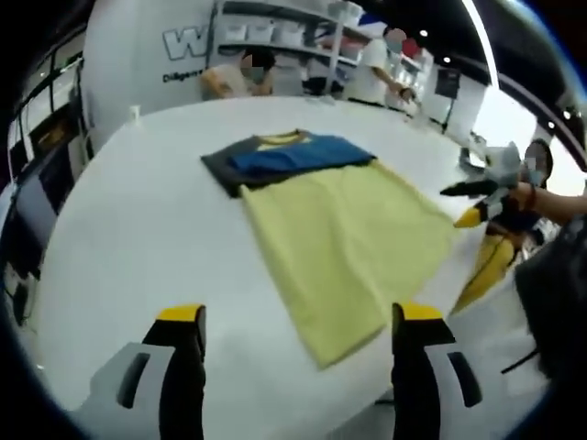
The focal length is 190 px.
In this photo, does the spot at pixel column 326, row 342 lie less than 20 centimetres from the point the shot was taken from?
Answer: Yes
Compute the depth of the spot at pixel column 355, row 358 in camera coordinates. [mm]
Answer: Roughly 136 millimetres
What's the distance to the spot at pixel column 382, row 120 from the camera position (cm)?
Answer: Roughly 91.4 centimetres
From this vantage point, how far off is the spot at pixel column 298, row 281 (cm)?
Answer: Roughly 18.5 centimetres
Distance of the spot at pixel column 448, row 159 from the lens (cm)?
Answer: Roughly 67.7 centimetres
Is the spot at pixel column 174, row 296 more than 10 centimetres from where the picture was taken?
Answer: Yes
